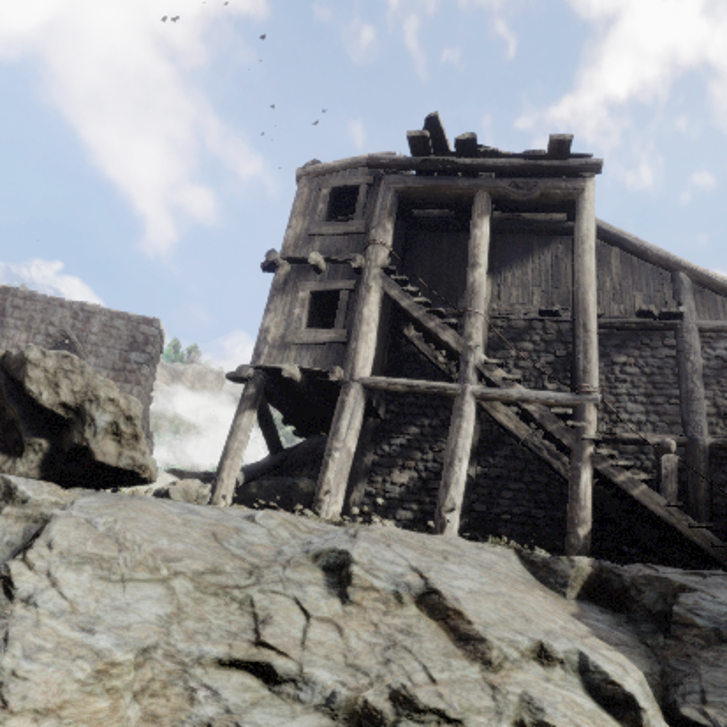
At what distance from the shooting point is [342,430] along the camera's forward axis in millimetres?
11198

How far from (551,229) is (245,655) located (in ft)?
41.8

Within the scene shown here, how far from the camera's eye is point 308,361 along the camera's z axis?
12315mm

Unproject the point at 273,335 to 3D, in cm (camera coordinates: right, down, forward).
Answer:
(-191, -57, 1276)

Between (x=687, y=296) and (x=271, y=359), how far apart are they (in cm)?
984

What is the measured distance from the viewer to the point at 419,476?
42.0 feet

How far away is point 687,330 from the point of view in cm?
1267

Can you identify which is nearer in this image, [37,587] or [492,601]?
[37,587]

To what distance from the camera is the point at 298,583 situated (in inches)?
241

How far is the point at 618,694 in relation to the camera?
17.0ft

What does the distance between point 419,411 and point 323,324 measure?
4265 millimetres

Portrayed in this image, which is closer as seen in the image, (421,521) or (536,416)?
(536,416)

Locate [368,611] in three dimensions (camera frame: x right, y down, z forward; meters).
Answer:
(0.07, 2.71, 5.92)

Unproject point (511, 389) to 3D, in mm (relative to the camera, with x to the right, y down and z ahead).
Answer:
(2936, 532, 10849)

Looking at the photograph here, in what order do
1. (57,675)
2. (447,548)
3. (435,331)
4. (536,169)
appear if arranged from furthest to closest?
(536,169), (435,331), (447,548), (57,675)

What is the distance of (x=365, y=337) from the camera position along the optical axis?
1202 cm

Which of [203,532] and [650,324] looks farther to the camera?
[650,324]

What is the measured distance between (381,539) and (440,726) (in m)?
2.58

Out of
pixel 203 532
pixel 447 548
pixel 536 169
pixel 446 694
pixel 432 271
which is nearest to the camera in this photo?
pixel 446 694

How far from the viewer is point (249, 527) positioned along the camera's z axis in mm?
7047

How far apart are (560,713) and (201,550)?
4120 mm

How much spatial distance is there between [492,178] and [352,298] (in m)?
4.14

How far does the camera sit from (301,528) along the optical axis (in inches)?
298
